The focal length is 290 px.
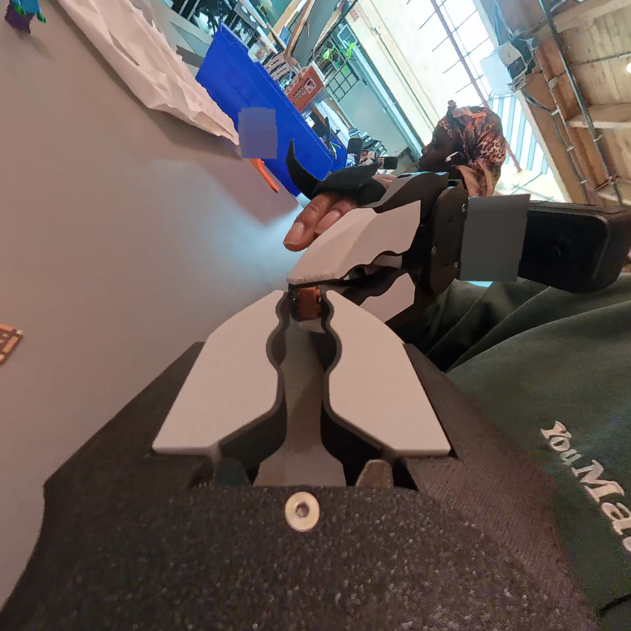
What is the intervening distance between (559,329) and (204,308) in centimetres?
34.0

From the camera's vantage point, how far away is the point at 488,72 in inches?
144.52

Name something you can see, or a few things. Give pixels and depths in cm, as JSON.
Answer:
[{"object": "grey table", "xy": [88, 232], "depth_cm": 18.0}]

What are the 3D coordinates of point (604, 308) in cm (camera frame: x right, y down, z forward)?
(27.9, -0.7, 28.7)

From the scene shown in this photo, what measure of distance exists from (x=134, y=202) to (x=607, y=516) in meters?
0.381

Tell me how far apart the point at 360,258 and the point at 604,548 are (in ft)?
0.687

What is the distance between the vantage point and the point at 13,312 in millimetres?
128

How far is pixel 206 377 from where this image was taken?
3.11 inches

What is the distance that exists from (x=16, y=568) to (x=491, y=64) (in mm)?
5178

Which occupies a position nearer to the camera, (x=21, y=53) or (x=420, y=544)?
(x=420, y=544)

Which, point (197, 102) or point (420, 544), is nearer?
point (420, 544)

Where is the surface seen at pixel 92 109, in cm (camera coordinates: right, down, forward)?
(-20.1, -18.4, 24.7)

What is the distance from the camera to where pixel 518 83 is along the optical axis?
3515mm

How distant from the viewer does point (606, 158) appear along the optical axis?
4.126m

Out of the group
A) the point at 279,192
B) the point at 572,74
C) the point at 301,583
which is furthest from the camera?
the point at 572,74

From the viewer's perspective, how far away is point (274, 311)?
0.109 meters

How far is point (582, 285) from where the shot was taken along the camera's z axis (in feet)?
0.510

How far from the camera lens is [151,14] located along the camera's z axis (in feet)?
1.589
